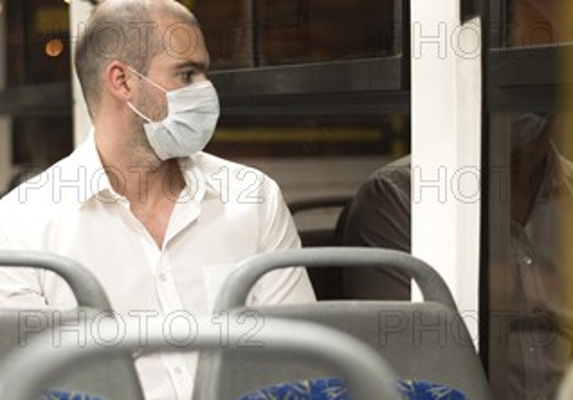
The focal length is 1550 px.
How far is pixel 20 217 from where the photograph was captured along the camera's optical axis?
2.88m

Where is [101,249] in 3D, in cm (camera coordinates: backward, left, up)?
(-291, 35, -9)

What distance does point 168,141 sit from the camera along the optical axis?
3.03 m

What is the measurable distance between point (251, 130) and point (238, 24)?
467 millimetres

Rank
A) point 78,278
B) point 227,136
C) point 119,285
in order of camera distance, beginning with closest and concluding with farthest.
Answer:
point 78,278
point 119,285
point 227,136

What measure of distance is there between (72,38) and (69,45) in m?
0.21

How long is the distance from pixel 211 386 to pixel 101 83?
120 cm

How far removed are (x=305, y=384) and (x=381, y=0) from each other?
1.39 metres

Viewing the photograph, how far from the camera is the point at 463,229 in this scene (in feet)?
9.86

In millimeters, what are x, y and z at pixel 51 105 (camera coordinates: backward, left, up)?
(-5610, 856, 345)

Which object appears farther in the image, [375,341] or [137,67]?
[137,67]

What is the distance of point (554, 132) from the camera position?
113 inches

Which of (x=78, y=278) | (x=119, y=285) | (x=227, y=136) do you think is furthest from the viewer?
(x=227, y=136)

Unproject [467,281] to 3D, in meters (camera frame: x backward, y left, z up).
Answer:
(-2.99, -0.35, -0.16)

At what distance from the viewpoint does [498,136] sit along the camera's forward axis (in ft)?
9.80

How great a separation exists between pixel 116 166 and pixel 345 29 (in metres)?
0.82

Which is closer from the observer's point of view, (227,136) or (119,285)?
(119,285)

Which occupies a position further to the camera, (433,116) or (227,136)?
(227,136)

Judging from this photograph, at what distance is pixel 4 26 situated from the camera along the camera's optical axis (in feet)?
20.5

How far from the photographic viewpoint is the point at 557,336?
2.89 metres

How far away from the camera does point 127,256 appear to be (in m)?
2.92

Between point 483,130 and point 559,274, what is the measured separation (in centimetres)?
31

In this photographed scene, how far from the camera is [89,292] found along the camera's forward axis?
2038mm
